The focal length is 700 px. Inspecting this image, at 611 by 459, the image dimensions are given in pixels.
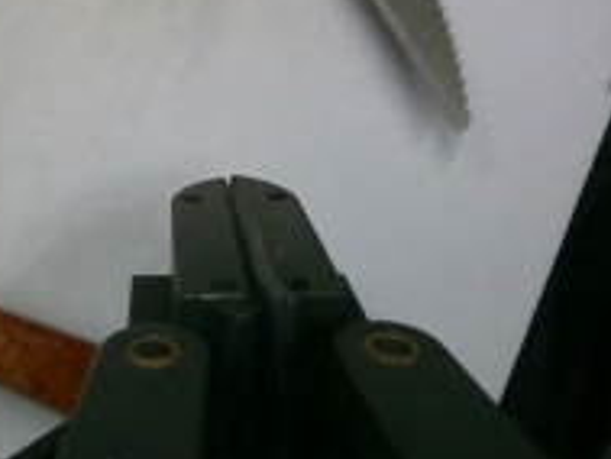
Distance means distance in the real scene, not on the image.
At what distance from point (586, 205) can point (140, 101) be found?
0.312 feet

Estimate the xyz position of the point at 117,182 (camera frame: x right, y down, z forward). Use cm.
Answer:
(-3.1, -0.8, 11.3)

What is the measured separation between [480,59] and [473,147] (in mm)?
19

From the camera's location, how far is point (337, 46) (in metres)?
0.135

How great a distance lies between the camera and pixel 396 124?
0.136m

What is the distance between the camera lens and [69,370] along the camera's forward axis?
0.094 m

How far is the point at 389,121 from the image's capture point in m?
0.135

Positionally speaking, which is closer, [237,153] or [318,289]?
[318,289]

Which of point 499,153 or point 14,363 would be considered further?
point 499,153

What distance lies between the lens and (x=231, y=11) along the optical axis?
129 mm

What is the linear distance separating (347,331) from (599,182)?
107mm

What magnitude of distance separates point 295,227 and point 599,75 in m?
0.098

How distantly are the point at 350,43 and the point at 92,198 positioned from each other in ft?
0.194

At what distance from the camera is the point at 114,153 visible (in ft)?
0.374

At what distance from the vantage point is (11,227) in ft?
0.344

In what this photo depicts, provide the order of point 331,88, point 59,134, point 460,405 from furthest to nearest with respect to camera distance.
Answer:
point 331,88 > point 59,134 > point 460,405

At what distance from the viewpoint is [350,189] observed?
12.9 centimetres

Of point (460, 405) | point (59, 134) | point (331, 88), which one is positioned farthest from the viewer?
point (331, 88)

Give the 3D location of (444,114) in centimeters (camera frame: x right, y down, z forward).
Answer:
(2.6, -2.2, 14.0)

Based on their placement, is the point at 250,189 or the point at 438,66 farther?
the point at 438,66

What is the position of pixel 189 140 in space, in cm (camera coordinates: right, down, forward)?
(-2.0, -1.5, 12.0)

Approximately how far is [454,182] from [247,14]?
0.162 feet

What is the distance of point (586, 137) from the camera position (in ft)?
0.496
